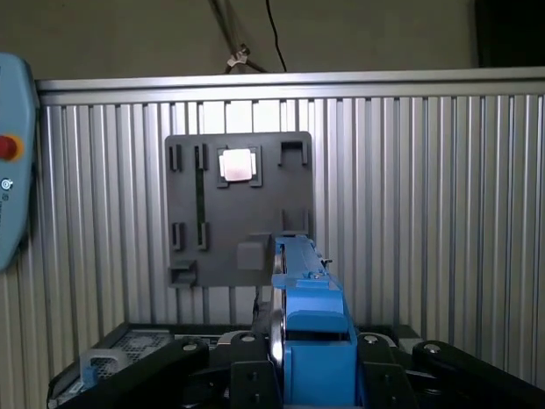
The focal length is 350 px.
The range from the camera to the spot at <218, 14> is 129.7 centimetres.
A string stretched from the spot at <18, 132> to the spot at <218, 14> would measure 104.6 centimetres.
The spot at <18, 132> sits 46.0 centimetres from the camera.
Of the spot at <517, 270> and the spot at <82, 37>, the more remote from the camera is the spot at <82, 37>.
The range from the camera to the spot at <459, 333> is 49.2 centimetres.
The spot at <532, 304> lies at roughly 48.7 centimetres from the camera.
The estimated depth of the spot at <75, 149> from the camera is 50.1 centimetres.
